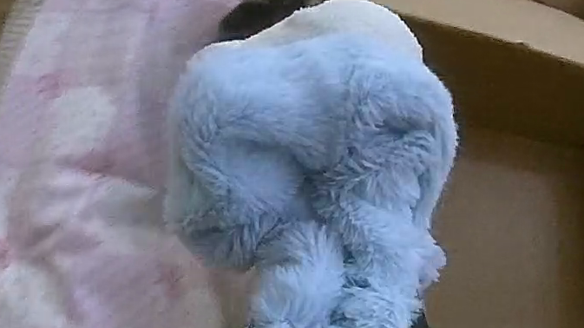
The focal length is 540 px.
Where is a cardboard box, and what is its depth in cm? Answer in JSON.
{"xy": [571, 227], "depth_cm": 38.3}
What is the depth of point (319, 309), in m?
0.099
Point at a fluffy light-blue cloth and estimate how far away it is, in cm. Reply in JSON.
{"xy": [311, 160], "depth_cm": 10.3}
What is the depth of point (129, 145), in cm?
32.9
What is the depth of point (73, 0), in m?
0.382
